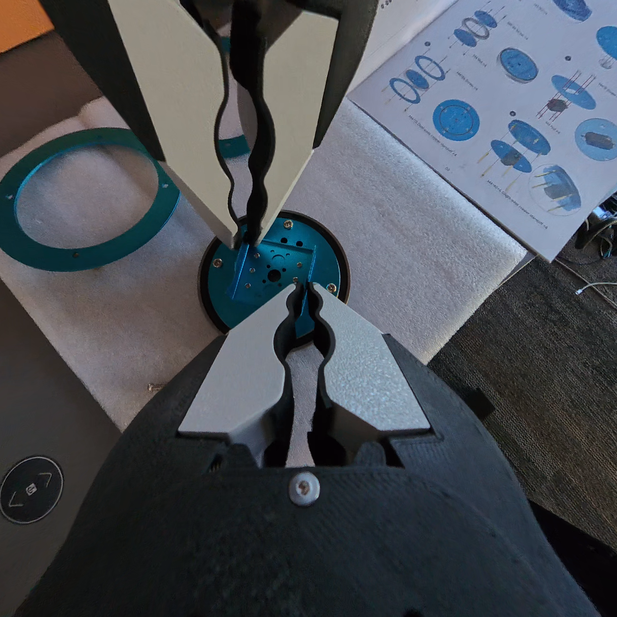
Estimate how far from the lens pixel (189, 36) is.
Options: 1.6 centimetres | 7.1 centimetres | 3.3 centimetres

7.1 centimetres

What's the range from the camera to pixel (570, 56)?
Options: 37.1 centimetres | 60.2 centimetres | 22.9 centimetres

22.9 centimetres

I want to know how far pixel (275, 265) is from the camera.
Options: 7.6 centimetres | 15.9 centimetres

15.9 centimetres

Pixel (590, 176) vs pixel (600, 503), which is nearer the lens?
Options: pixel (600, 503) | pixel (590, 176)

pixel (590, 176)

From this vantage point, how far off is the printed sheet at pixel (500, 133)?
Options: 15.0 centimetres | 7.4 centimetres | 21.4 centimetres | 10.5 centimetres

21.4 centimetres

please estimate depth for pixel (137, 355)
Options: 16.3 centimetres | 8.4 centimetres | 31.9 centimetres | 4.3 centimetres

16.3 centimetres

